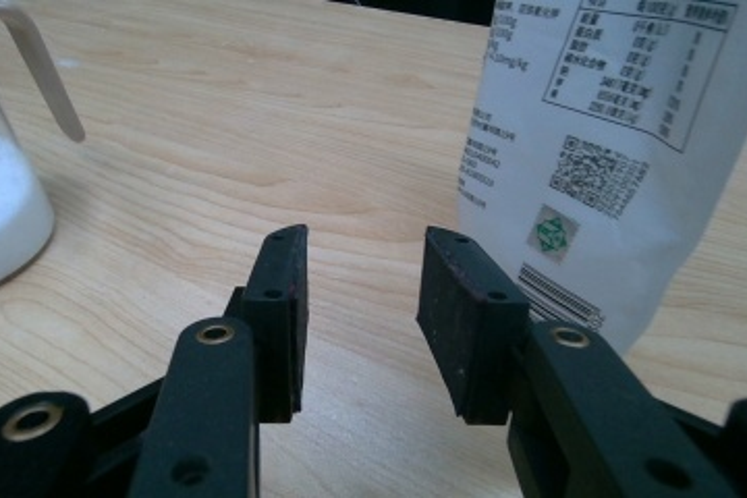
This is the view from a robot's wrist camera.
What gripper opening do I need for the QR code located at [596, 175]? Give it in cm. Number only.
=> 1.4
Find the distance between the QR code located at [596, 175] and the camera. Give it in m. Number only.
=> 0.110
